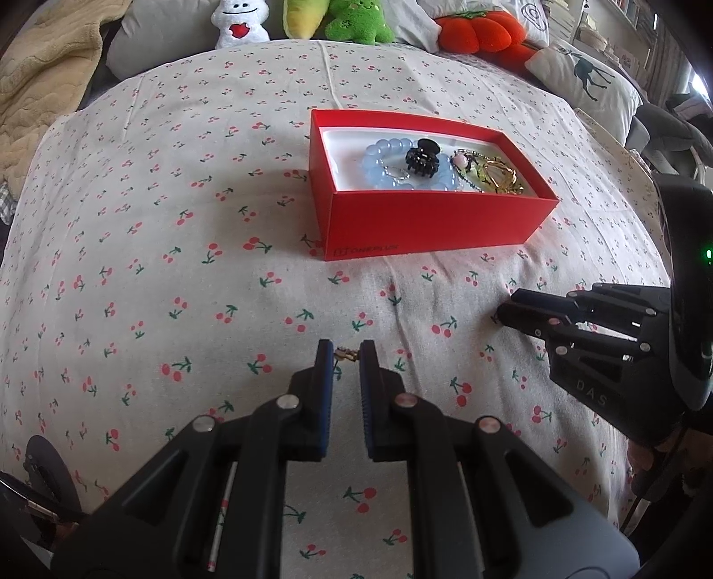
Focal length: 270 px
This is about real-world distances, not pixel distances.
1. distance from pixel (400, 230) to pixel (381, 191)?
36 mm
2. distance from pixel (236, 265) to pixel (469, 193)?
140 mm
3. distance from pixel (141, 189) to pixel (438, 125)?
262 mm
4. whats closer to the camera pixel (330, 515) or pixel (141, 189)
pixel (330, 515)
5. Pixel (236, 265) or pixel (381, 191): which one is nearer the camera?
pixel (381, 191)
